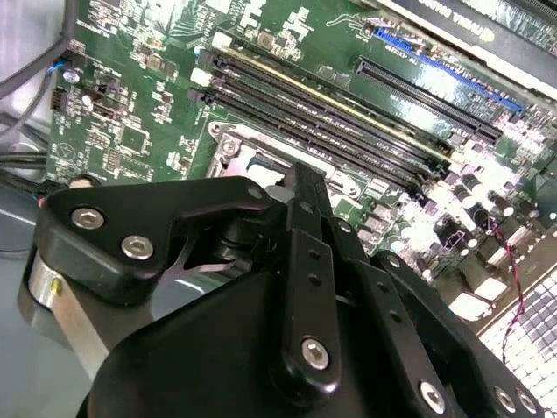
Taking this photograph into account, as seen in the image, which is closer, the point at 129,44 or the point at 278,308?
the point at 278,308

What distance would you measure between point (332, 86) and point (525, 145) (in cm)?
12.1

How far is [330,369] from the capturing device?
0.06 metres

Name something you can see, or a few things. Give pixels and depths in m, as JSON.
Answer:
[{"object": "socket", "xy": [253, 158], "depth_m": 0.213}]

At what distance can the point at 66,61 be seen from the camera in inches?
7.23

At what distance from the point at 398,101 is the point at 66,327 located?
18.6 centimetres

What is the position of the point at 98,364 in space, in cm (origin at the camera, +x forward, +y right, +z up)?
(6.6, -3.4, -3.0)

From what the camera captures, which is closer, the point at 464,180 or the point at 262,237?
the point at 262,237

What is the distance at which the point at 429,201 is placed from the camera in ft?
0.67

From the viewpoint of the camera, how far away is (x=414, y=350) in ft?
0.25

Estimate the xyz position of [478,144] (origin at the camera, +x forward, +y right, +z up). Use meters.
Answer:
(0.204, 0.119, 0.038)

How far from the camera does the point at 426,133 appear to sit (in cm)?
20.2

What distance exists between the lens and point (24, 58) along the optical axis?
0.21 metres

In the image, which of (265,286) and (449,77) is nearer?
(265,286)

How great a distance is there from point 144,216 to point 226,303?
0.03m

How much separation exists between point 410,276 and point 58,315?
103 millimetres

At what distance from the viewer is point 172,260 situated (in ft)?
0.32

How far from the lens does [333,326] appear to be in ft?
0.24
